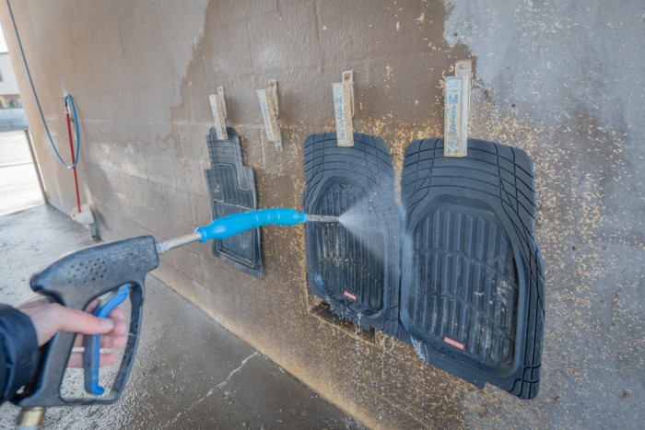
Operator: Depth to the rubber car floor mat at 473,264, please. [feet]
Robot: Depth: 4.0 feet.
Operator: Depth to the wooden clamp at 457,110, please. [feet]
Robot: Depth: 3.8 feet.
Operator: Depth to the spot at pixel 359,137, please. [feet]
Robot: Depth: 4.7 feet.
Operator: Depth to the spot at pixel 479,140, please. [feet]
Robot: Depth: 3.8 feet.
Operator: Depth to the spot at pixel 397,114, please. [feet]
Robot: Depth: 4.4 feet.
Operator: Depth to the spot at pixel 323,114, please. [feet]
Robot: Depth: 5.1 feet.
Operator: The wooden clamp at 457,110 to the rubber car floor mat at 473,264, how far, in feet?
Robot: They're about 1.3 feet apart.
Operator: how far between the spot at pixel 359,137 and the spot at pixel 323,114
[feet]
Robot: I get 0.7 feet.
